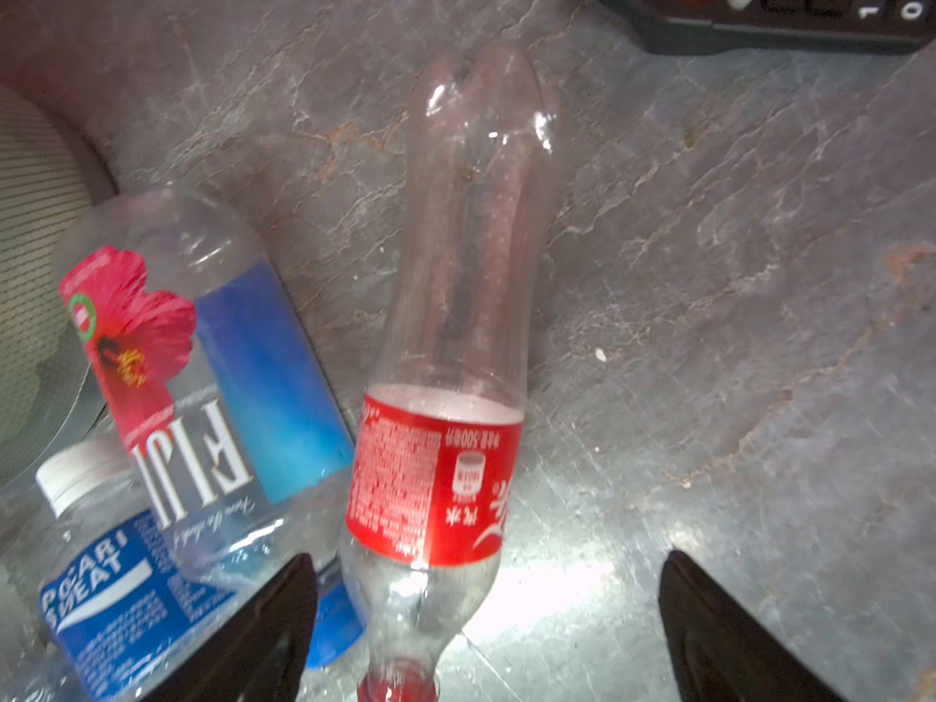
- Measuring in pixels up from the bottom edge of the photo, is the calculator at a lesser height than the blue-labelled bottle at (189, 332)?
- no
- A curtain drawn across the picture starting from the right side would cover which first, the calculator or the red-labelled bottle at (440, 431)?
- the calculator
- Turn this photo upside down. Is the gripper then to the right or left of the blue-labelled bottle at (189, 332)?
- left
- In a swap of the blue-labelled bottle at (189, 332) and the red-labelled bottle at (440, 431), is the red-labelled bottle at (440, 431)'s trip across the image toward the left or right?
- left
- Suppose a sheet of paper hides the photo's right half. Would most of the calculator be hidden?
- yes
